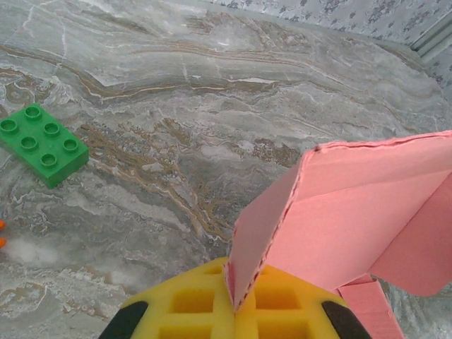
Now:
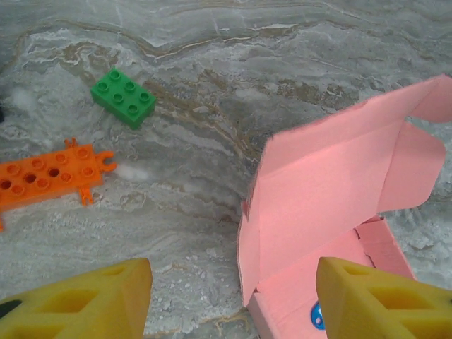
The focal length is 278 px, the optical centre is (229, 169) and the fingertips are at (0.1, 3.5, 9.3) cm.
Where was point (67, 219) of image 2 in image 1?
out of view
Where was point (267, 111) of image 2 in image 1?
[238, 175]
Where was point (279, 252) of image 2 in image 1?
out of view
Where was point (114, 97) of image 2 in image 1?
[22, 141]
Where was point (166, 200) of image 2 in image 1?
[79, 298]
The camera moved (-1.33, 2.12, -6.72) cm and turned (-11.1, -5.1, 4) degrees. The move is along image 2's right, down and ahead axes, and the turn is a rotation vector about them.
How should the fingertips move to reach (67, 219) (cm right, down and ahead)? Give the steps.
In image 1: out of view, so can't triangulate
Depth ≈ 22.5 cm
Right of the camera ≈ -13.3 cm
Down from the camera ≈ 4.1 cm
Offset = (right, down, depth) − fingertips = (-13.3, 4.1, 22.5) − (0.1, 3.5, 9.3) = (-13.4, 0.6, 13.2) cm
Between the fingers? no
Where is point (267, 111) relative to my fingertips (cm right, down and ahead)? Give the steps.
In image 1: (238, 175)
Lens distortion: small
With the camera's turn undone = (238, 175) rotated by (11.1, 5.1, -4) degrees = (262, 119)
Parallax in y = 119 − 111 = 8 px, too small to triangulate
Depth ≈ 31.5 cm
Right of the camera = (x − centre x) × depth / focal length = (267 − 229) × 31.5 / 278 = 4.3 cm
Down from the camera = (y − centre y) × depth / focal length = (111 − 169) × 31.5 / 278 = -6.6 cm
Offset = (right, down, depth) − fingertips = (4.3, -6.6, 31.5) − (0.1, 3.5, 9.3) = (4.2, -10.1, 22.2) cm
Between the fingers? no
